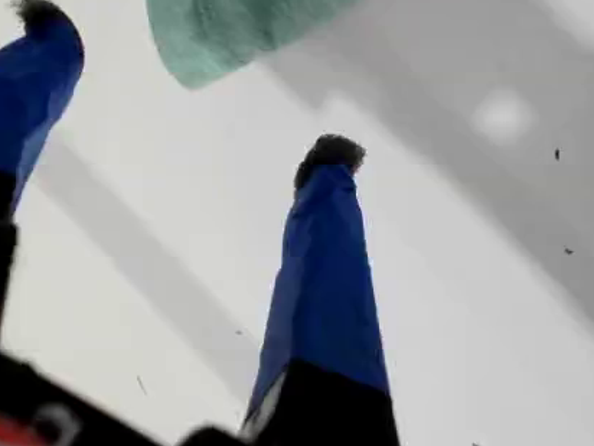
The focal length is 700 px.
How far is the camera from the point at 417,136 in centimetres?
17.1

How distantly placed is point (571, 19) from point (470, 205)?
0.052 metres

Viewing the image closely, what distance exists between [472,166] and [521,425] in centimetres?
8.7

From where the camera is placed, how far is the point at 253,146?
201 millimetres

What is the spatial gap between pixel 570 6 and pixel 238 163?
4.02 inches

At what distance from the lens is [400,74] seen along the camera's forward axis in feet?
0.539

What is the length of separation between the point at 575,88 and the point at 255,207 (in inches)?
3.98

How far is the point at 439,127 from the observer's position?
6.60 inches

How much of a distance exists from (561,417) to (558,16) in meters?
0.116

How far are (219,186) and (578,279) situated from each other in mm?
106

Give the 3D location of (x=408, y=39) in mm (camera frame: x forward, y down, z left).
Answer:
(159, -41, -25)

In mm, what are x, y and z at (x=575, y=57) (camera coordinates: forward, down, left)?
(145, -34, -57)

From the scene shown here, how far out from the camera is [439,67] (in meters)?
0.159

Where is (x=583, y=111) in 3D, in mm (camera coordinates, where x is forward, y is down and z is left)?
(151, -24, -61)

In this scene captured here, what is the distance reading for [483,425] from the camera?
218 mm

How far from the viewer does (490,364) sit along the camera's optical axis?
7.97 inches

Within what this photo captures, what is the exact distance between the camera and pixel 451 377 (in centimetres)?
21.3

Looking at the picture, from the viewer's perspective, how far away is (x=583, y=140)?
0.507 feet
